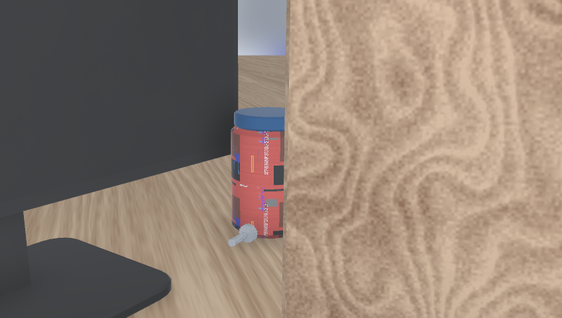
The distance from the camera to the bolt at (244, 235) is 53.4 cm.
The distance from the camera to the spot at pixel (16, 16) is 37.7 cm.
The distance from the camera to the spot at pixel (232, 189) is 56.5 cm.
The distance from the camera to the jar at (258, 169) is 53.4 cm.
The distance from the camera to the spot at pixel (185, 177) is 78.7 cm.
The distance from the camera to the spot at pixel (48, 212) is 62.5 cm.
